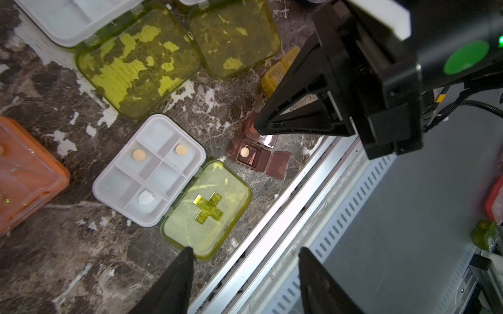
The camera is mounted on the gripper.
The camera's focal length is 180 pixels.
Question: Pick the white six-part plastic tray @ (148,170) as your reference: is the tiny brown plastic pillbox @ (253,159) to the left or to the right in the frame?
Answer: right

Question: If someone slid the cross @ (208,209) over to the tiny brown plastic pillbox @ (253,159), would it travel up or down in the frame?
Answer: up

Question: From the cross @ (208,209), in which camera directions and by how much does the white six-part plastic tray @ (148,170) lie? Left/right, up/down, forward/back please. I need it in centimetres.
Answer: 4.8cm to the left, 4.6cm up, 3.9cm back

